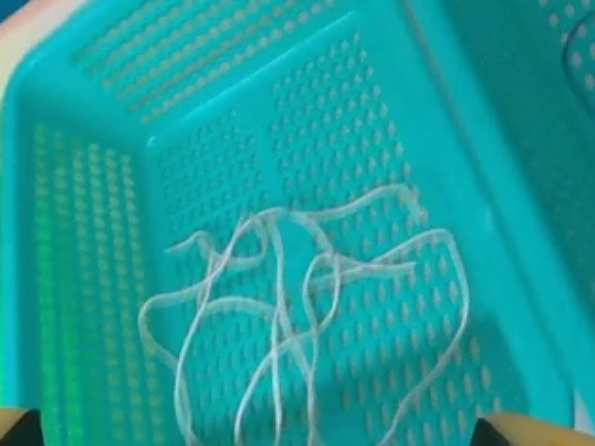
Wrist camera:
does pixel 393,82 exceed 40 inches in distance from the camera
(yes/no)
No

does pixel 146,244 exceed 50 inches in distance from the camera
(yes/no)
No

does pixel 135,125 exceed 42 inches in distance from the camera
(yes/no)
No

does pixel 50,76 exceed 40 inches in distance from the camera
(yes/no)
No

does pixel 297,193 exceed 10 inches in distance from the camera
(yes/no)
Yes

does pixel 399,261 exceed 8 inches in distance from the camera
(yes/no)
Yes

